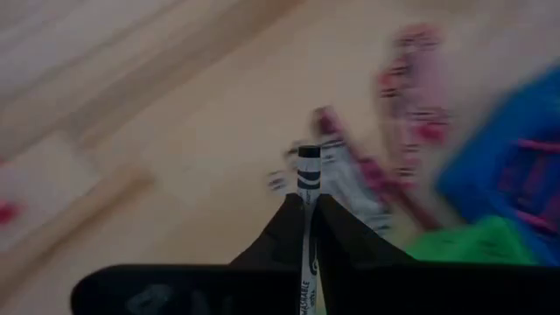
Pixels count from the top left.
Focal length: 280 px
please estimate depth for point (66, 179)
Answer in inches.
7 in
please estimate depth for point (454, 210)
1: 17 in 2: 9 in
2
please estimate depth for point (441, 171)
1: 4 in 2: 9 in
2
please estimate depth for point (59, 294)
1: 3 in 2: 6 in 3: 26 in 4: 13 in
2
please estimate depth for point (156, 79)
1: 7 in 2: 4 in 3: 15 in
1
